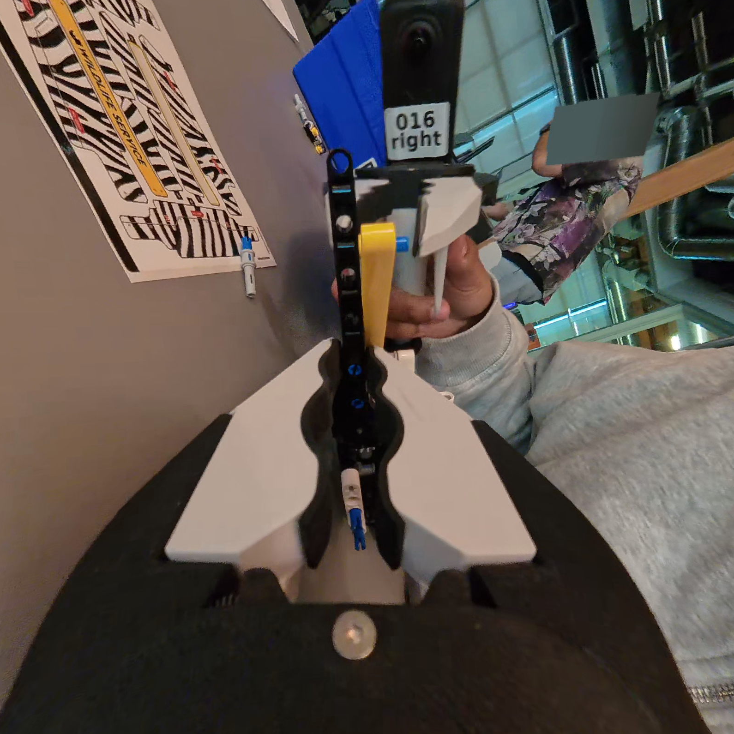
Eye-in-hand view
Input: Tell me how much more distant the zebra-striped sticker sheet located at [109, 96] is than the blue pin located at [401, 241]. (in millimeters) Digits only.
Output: 25
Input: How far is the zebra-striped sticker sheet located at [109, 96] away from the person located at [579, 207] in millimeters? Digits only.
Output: 1764
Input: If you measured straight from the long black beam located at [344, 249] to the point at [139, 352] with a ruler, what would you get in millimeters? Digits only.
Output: 74
